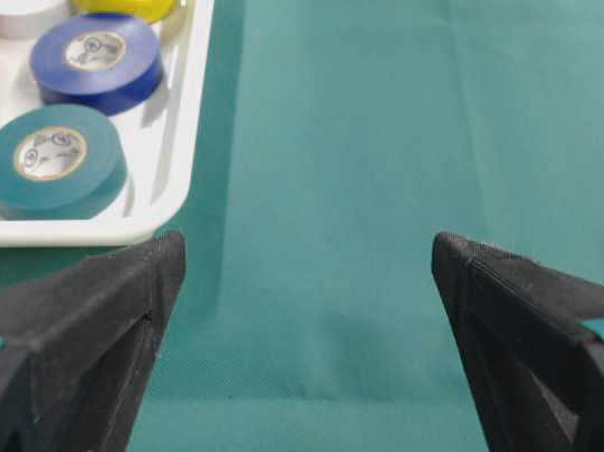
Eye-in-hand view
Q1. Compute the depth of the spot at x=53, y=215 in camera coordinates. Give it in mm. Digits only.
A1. 354

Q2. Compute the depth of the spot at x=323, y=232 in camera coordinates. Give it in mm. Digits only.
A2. 359

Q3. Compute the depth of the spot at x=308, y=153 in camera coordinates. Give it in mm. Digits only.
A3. 392

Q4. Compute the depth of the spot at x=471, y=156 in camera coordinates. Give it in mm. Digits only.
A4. 390

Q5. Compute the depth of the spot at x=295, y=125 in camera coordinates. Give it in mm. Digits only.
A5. 406

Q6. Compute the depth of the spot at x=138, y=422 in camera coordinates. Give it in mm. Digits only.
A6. 299

